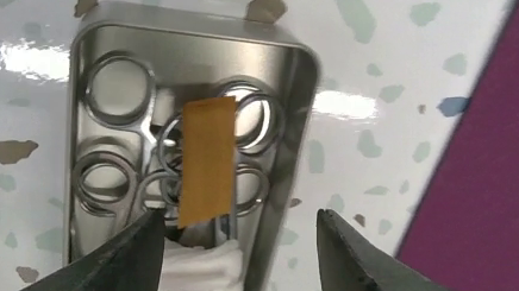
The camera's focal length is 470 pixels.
quick one: x, y, z of the orange strip from the camera in centimetres? axes x forward, y left, z up. (17.4, 2.2, 0.8)
